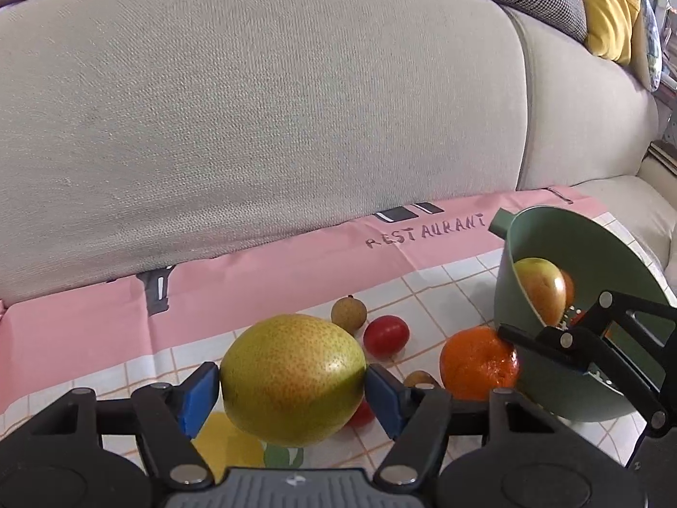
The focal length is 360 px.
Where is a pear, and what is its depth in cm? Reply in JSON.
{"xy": [291, 375], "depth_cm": 12.5}
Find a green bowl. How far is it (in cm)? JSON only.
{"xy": [598, 262], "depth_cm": 25.2}
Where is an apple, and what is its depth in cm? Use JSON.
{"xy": [542, 281], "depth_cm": 21.5}
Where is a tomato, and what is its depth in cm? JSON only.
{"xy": [387, 333], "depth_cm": 23.2}
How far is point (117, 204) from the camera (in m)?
0.287
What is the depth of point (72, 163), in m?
0.253
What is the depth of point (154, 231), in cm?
31.2
